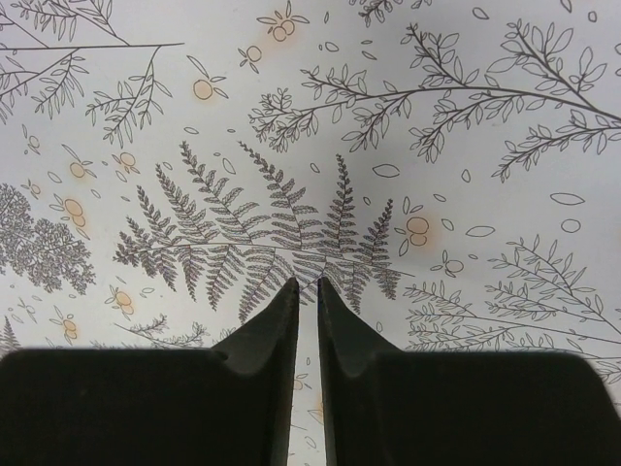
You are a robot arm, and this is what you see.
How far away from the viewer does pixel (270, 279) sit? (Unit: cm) 19.2 cm
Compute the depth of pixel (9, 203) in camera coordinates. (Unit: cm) 21.9 cm
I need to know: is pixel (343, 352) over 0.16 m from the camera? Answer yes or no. No
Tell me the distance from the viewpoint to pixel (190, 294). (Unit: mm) 212 mm
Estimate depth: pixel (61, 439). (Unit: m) 0.030 m
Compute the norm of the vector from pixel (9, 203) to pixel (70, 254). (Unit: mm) 45 mm
